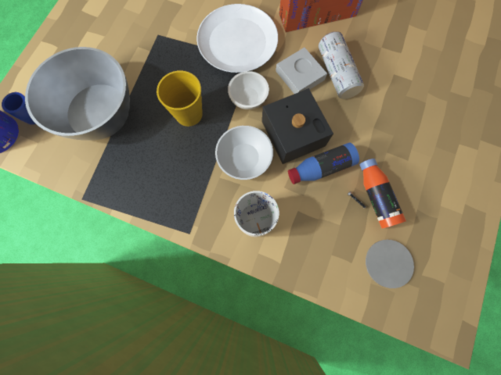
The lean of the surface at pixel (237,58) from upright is 90 degrees.
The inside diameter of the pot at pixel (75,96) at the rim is 0.176 meters.
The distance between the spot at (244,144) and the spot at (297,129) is 0.116 meters.
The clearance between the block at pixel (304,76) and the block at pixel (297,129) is 0.021 meters.
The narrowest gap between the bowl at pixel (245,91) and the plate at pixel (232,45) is 0.012 meters.
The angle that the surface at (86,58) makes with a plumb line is 14 degrees.
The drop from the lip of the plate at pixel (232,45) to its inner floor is 0.014 meters.
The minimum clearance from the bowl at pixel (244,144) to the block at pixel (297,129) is 0.009 meters.
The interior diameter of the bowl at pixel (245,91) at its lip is 0.074 meters.
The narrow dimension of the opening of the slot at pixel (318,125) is 0.017 meters.
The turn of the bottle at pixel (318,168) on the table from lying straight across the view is 21 degrees.
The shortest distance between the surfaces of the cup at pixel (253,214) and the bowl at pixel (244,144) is 0.038 meters.
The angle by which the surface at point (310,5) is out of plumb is 0 degrees.
